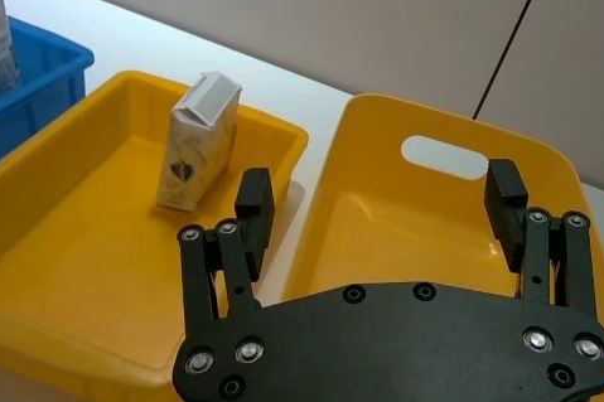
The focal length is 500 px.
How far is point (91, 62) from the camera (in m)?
0.450
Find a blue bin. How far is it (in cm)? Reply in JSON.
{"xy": [53, 62], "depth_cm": 46.1}
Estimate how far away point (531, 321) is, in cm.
11.1
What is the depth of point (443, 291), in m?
0.119
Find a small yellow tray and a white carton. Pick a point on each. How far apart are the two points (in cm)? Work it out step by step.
Small yellow tray: at (68, 281), depth: about 34.6 cm
White carton: at (202, 117), depth: about 36.2 cm
Gap in the image plane: about 14.7 cm
Depth gap = 36.2 - 34.6 = 1.6 cm
Distance = sqrt(gap in the image plane^2 + depth gap^2) = sqrt(14.7^2 + 1.6^2) = 14.8 cm
